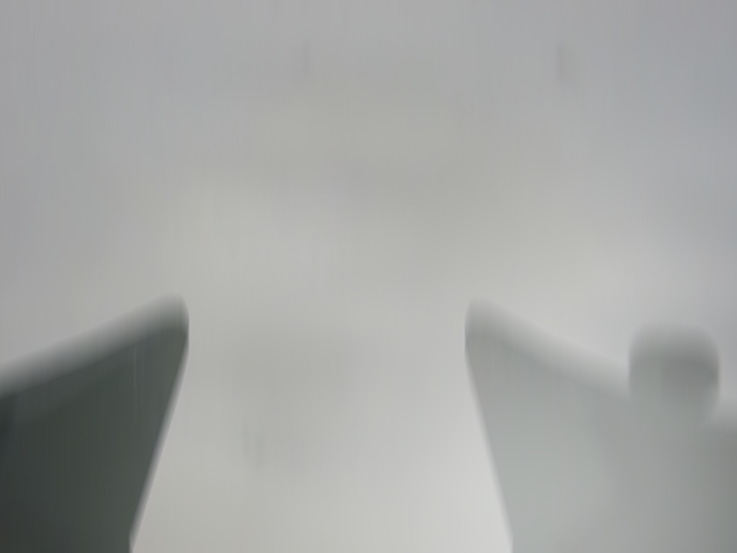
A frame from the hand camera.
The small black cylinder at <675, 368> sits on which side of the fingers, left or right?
right
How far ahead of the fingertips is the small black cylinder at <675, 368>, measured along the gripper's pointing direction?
roughly 6.9 cm
